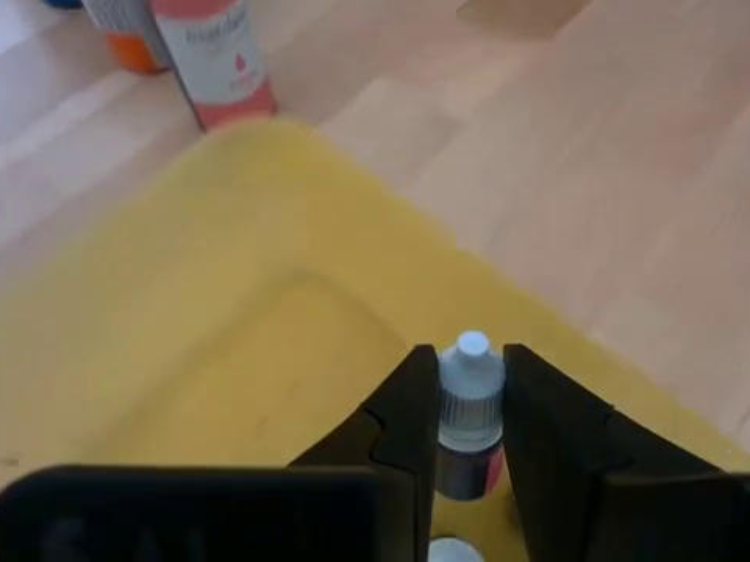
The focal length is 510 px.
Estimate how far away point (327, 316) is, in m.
0.19
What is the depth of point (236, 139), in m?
0.22
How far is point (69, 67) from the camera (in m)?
0.24
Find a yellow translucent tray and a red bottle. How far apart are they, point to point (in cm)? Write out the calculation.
Yellow translucent tray: pixel (185, 348), depth ≈ 17.9 cm
Red bottle: pixel (221, 64), depth ≈ 18.4 cm
Gap across the image ≈ 10.4 cm
Depth gap = 18.4 - 17.9 = 0.5 cm
Distance = √(gap across the image² + depth gap²) = √(10.4² + 0.5²) = 10.4 cm
